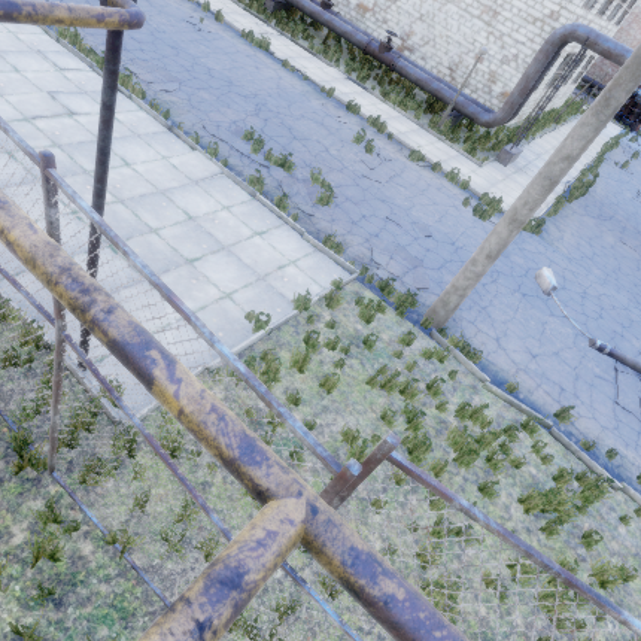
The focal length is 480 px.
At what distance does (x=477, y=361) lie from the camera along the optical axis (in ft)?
33.1

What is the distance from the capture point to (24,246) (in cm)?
151

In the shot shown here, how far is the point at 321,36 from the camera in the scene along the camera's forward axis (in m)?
24.9

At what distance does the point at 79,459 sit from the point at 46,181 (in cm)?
392

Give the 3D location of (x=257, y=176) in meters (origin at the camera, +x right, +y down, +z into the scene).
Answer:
(-1.54, -3.41, 11.36)

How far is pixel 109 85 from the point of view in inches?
153

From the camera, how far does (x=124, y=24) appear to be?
331 cm

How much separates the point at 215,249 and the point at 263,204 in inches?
93.7

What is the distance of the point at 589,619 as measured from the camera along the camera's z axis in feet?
22.6

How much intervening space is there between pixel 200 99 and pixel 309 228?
19.7 ft

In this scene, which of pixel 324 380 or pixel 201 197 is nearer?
pixel 324 380

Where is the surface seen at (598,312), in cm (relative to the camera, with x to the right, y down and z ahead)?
(808, -22, 1437)

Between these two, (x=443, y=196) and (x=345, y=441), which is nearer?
(x=345, y=441)

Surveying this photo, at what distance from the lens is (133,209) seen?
9179 mm

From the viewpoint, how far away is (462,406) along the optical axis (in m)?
8.66

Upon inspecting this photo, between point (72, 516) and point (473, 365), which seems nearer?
point (72, 516)

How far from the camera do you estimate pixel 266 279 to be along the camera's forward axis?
9.30 metres

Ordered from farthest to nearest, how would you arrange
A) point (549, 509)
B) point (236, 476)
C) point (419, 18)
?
point (419, 18), point (549, 509), point (236, 476)

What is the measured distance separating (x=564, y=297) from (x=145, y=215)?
38.2 feet

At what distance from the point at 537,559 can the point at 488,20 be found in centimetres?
2708

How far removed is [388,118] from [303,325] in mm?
13891

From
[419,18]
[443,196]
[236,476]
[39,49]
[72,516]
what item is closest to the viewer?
[236,476]

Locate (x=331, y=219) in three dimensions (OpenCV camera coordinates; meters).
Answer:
(0.25, -2.50, 11.97)
